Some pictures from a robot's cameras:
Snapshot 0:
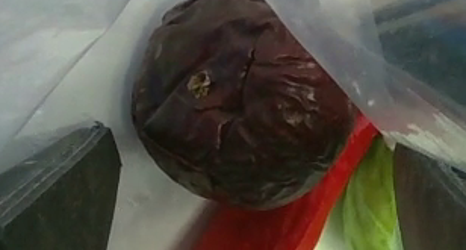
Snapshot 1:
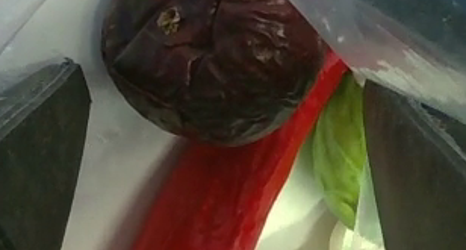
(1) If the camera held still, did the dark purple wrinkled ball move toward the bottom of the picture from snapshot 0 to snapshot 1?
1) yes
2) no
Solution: 2
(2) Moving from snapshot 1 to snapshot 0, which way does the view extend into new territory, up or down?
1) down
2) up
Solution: 2
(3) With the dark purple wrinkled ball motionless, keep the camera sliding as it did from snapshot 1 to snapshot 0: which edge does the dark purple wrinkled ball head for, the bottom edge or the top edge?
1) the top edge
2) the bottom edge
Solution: 2
